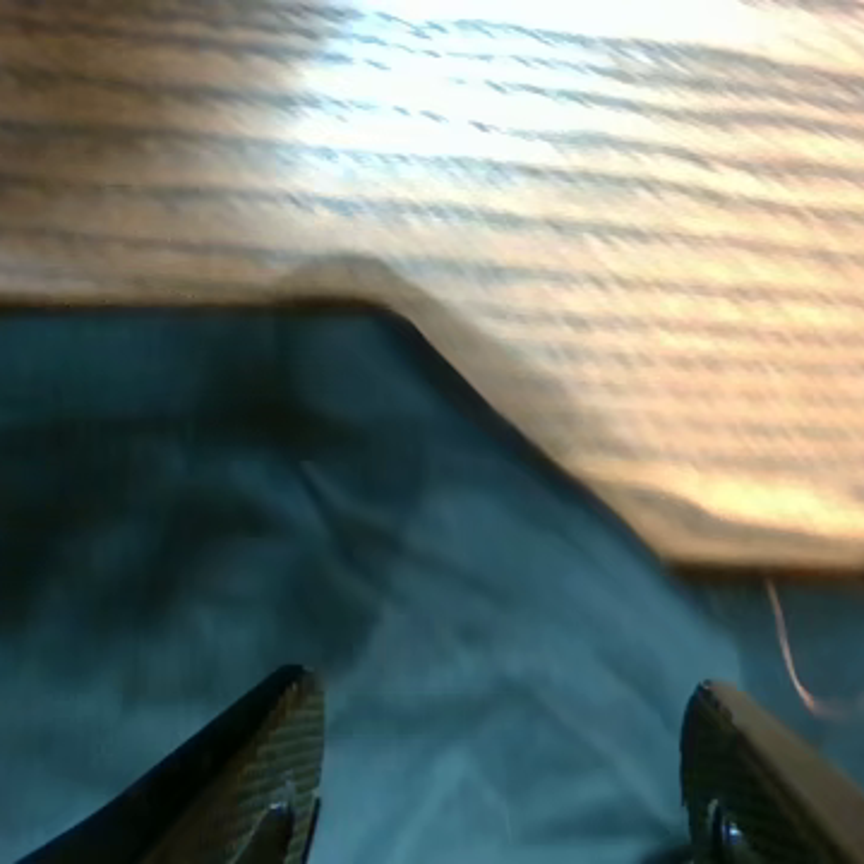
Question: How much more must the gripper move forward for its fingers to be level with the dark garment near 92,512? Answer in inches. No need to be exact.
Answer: Around 1 inch

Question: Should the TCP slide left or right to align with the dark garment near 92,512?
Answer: Left

